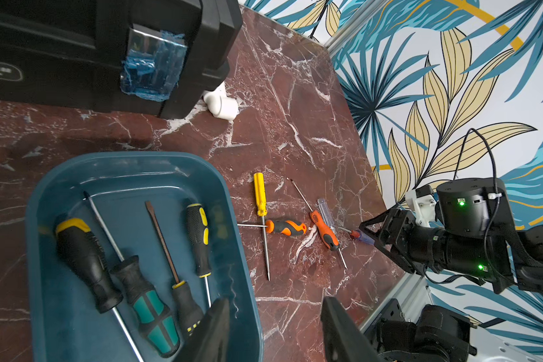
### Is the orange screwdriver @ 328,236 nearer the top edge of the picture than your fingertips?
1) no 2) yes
2

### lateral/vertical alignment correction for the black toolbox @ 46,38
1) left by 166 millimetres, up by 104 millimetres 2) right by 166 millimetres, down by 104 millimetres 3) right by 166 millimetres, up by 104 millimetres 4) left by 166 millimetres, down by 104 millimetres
1

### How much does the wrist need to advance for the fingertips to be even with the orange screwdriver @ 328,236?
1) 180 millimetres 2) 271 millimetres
2

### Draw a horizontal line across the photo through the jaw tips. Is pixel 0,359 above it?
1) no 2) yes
1

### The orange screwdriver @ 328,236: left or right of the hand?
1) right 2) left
1

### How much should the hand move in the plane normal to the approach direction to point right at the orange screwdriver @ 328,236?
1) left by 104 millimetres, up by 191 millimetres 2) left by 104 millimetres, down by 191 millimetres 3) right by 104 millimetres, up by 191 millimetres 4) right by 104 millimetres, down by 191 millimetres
4

